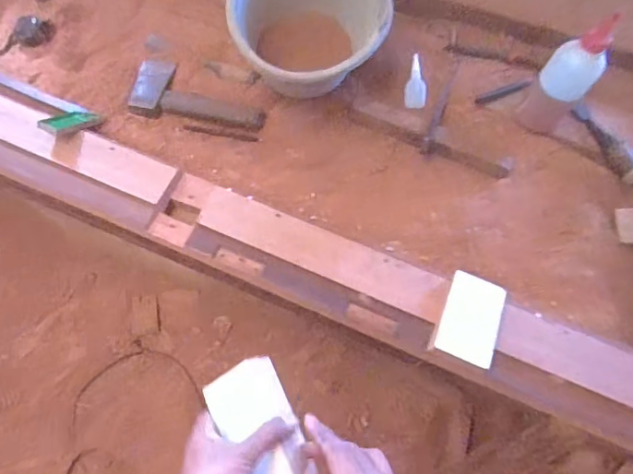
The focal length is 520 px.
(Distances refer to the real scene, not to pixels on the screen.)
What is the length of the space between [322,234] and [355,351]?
0.74 meters

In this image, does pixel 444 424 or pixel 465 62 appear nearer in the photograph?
pixel 465 62

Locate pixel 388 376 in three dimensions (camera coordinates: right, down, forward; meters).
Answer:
(0.191, 0.376, 1.461)

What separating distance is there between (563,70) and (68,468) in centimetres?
141.4

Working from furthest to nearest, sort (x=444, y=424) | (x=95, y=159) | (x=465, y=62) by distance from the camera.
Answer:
(x=444, y=424) → (x=465, y=62) → (x=95, y=159)

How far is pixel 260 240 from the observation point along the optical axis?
796mm

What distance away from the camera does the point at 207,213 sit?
809mm

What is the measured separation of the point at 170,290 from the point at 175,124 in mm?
785

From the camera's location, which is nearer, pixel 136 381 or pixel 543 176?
pixel 543 176

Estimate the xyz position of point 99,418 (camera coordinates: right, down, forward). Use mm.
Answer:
(-595, 495, 1424)

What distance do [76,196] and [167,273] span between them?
77.3cm

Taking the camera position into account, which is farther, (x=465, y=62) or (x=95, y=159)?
(x=465, y=62)

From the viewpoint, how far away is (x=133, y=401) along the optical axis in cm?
145.8

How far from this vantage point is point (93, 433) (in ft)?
4.58

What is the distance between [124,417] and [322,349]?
1.890 ft

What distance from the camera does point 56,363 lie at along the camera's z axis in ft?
4.86

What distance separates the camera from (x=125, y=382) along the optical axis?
58.43 inches

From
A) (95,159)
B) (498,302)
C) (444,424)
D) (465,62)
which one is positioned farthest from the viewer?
(444,424)

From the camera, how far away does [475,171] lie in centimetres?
88.5

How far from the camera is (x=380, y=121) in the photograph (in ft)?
3.02

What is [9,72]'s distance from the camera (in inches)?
39.01

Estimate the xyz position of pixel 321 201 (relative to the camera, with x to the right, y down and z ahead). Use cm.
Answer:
(0.8, -6.0, 88.4)

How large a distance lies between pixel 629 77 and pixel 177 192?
942 mm
